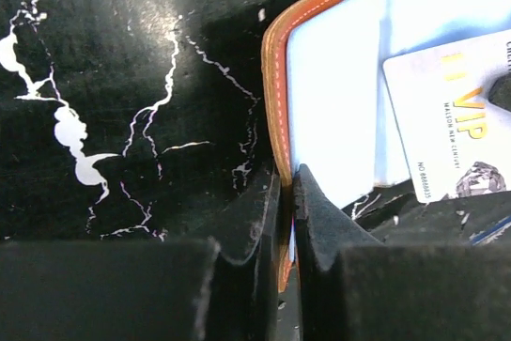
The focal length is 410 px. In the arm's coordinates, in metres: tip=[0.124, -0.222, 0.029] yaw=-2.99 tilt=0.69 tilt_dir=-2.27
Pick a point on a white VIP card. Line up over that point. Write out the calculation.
White VIP card: pixel (467, 139)
Going straight down, the gripper lands at: (262, 150)
Gap right in the image: about 0.085 m
Gap up in the image: about -0.004 m
Image right, in the arm's axes = (cos(yaw), sin(yaw)) = (cos(-2.99), sin(-2.99)) = (-0.989, -0.151)
Image up, in the arm's axes = (-sin(yaw), cos(yaw)) = (0.151, -0.989)
Move = gap right * image right + gap up * image up = 0.085 * (-0.989, -0.151) + (-0.004) * (0.151, -0.989) = (-0.085, -0.009) m
New position = tip + move = (0.124, -0.222) + (-0.085, -0.009) = (0.039, -0.231) m
Length of the move = sqrt((-0.085)^2 + (-0.009)^2) = 0.085 m
Lined up already (within 0.02 m)? 0.085 >= 0.02, so no
